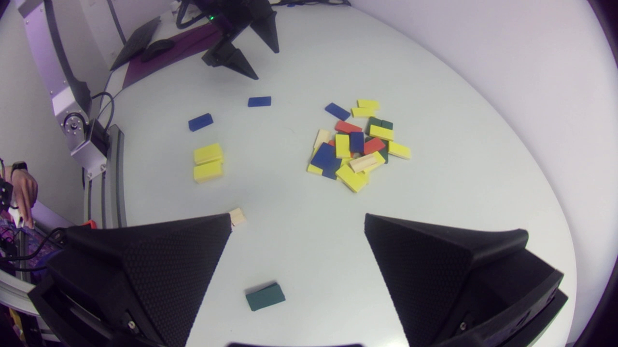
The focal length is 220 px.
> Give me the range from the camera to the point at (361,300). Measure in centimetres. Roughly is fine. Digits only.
22
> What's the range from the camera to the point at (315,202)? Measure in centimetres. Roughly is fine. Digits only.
29
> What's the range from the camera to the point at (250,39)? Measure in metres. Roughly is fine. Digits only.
0.56
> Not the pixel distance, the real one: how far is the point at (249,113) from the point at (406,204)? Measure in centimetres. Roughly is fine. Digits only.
30
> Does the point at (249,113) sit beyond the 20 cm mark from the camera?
yes
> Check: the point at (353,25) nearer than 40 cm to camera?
no
